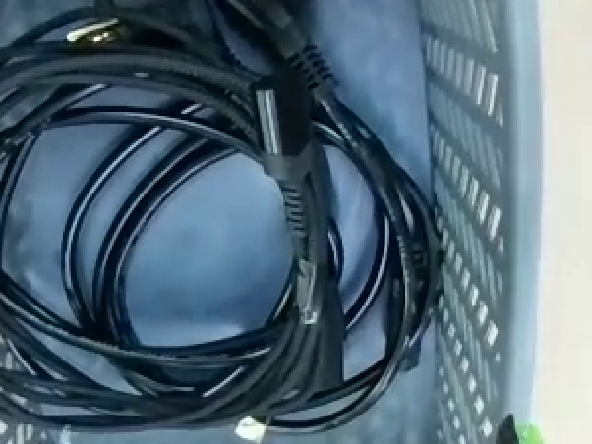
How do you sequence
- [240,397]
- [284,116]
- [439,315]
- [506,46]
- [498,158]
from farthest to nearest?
[439,315] → [240,397] → [284,116] → [498,158] → [506,46]

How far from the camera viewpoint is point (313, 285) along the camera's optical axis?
25.3 cm

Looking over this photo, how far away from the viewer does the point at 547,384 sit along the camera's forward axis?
0.330 m

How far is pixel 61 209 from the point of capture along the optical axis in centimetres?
30.5

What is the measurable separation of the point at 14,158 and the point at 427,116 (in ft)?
0.549

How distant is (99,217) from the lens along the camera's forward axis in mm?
304

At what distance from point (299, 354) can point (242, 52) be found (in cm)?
11.7

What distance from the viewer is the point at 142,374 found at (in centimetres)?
31.7

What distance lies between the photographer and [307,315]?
256 mm

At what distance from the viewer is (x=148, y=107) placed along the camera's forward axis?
0.277 metres

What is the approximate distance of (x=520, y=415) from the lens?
0.191 metres

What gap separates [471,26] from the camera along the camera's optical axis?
0.191 m

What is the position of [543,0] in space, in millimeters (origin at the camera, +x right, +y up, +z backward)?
(101, 90, -269)

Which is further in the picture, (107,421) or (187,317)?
(187,317)

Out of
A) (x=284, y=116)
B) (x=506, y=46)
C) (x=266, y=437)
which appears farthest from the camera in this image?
(x=266, y=437)

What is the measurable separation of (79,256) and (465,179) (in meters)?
0.175

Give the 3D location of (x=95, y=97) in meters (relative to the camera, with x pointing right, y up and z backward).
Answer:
(-0.079, 0.051, -0.275)

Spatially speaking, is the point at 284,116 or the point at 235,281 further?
the point at 235,281

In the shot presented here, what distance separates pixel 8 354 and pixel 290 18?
8.13 inches

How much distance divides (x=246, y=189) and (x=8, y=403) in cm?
13.2

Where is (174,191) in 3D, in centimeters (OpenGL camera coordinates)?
(-5.1, 1.3, -29.9)

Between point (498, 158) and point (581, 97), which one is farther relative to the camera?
point (581, 97)

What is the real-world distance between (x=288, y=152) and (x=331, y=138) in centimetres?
4.2
